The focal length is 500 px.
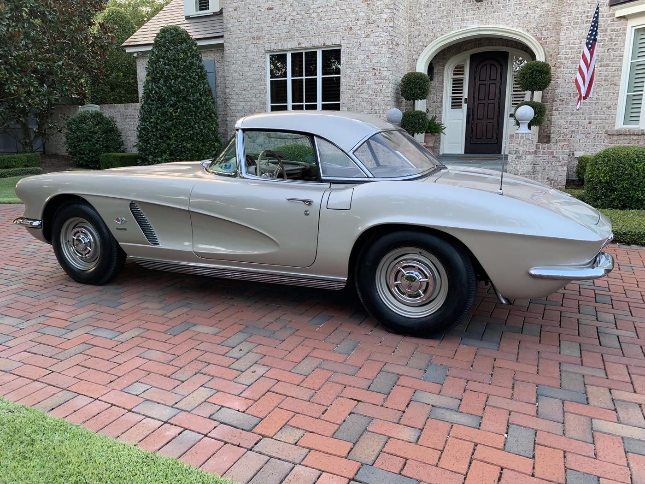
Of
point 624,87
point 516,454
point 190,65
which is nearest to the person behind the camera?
point 516,454

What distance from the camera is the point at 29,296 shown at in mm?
4477

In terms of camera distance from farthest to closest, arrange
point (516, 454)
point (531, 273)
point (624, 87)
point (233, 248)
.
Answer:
point (624, 87)
point (233, 248)
point (531, 273)
point (516, 454)

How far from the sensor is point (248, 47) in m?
13.6

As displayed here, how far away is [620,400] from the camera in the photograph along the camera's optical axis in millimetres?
2762

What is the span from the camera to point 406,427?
8.34 ft

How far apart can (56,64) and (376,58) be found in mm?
8755

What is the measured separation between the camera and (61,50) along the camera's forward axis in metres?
14.3

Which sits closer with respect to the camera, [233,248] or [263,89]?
[233,248]

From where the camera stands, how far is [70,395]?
2842mm

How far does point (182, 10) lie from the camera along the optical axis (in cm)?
1622

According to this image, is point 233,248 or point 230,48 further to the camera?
point 230,48

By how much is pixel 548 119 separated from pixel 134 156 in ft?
36.3

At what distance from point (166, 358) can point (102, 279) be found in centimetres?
176

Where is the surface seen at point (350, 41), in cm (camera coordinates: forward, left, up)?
(1217, -69, 487)

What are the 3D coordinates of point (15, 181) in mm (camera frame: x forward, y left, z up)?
(12844, 7855, 1552)

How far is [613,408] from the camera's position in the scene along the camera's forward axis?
2.69 metres

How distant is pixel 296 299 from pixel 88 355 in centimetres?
171

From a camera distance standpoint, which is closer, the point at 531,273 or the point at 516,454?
the point at 516,454

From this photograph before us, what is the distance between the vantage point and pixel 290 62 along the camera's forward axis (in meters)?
13.2

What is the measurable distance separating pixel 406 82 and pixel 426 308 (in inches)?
372

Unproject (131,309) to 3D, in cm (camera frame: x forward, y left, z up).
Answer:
(416, 158, -56)

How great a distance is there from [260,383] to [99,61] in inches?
603
